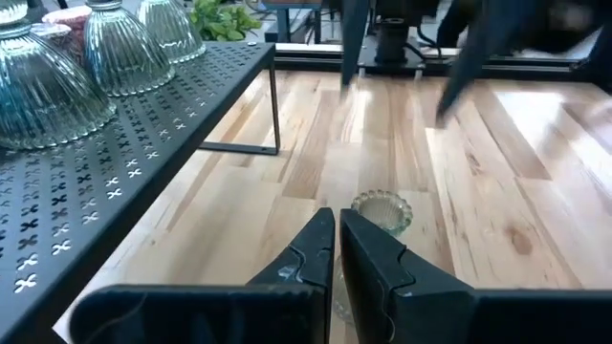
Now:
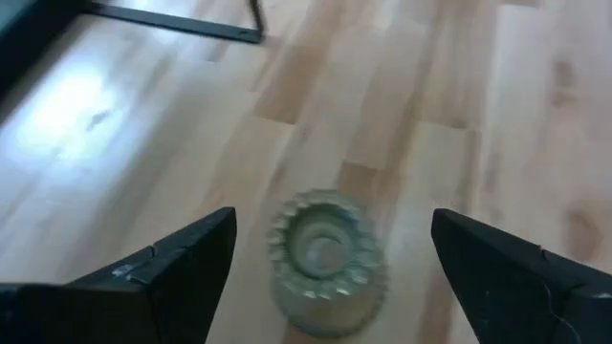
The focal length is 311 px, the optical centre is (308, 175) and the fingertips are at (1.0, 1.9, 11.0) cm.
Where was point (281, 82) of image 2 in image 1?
[298, 176]
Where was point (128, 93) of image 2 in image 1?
[181, 190]
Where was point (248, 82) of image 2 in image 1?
[274, 177]
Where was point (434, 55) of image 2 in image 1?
[395, 155]
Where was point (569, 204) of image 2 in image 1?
[505, 225]
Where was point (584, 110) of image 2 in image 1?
[492, 177]
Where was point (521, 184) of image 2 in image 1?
[473, 218]
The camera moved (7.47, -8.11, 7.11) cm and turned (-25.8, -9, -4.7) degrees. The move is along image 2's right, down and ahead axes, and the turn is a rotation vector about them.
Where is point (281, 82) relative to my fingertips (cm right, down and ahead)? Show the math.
Match in image 1: (298, 176)
Lens distortion: small
Without the rotation = (298, 176) rotated by (25.8, 9, 4.7) degrees = (356, 26)
Parallax in x = 356 - 281 = 75 px
Pixels from centre = 356 - 308 = 48 px
Depth = (focal length · move right - pixels from centre · move ahead) / parallax = (311 · 7.47 - 48 · 7.11) / 75 = (2323.17 - 341.28) / 75 = 1981.89 / 75 = 26.4 cm
Right of the camera = (x - centre x) · depth / focal length = (281 - 308) · 26.4 / 311 = -2.3 cm
Down from the camera = (y - centre y) · depth / focal length = (82 - 175) · 26.4 / 311 = -7.9 cm
From the fingertips = (right, down, depth) - fingertips = (-2.3, -7.9, 26.4) - (1.0, 1.9, 11.0) = (-3.3, -9.8, 15.4) cm
Between the fingers? no
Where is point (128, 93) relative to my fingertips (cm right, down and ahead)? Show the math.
Match in image 1: (181, 190)
Lens distortion: small
Without the rotation = (181, 190) rotated by (25.8, 9, 4.7) degrees = (232, 36)
Parallax in x = 232 - 128 = 104 px
Pixels from centre = 232 - 308 = -76 px
Depth = (focal length · move right - pixels from centre · move ahead) / parallax = (311 · 7.47 - (-76) · 7.11) / 104 = (2323.17 - (-540.36)) / 104 = 2863.53 / 104 = 27.5 cm
Right of the camera ≈ -16.1 cm
Down from the camera ≈ -7.4 cm
From the fingertips = (right, down, depth) - fingertips = (-16.1, -7.4, 27.5) - (1.0, 1.9, 11.0) = (-17.1, -9.3, 16.5) cm
Between the fingers? no
